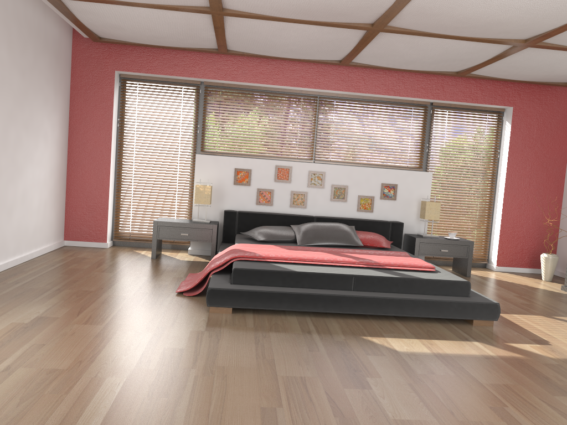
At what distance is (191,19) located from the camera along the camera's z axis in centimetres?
443

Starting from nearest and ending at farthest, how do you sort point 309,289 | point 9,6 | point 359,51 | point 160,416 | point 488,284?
1. point 160,416
2. point 309,289
3. point 9,6
4. point 359,51
5. point 488,284

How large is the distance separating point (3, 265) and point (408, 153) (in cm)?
475

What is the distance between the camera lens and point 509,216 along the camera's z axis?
20.7ft

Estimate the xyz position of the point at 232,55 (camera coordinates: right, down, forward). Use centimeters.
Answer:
(-61, -187, 585)

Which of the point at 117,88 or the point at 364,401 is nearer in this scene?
the point at 364,401

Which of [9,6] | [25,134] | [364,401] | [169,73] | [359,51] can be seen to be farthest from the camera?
[169,73]

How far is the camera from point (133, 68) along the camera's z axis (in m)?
5.77

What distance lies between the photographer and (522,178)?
6279mm

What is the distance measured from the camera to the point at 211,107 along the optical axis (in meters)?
6.11

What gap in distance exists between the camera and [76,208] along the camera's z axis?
19.2 ft

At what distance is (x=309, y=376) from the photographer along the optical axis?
8.26 ft

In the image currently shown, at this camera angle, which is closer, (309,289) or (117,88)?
(309,289)

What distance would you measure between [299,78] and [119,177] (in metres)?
2.52

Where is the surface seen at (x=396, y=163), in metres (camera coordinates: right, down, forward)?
(1.44, -0.63, 6.29)

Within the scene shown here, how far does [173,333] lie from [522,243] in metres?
5.05

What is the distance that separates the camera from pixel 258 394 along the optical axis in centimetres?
227

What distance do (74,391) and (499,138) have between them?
19.4 feet

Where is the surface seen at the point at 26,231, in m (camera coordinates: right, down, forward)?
(-2.51, 0.18, 4.80)

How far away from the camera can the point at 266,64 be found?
589 centimetres

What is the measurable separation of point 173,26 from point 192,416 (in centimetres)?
371

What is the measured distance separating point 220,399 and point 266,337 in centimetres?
91
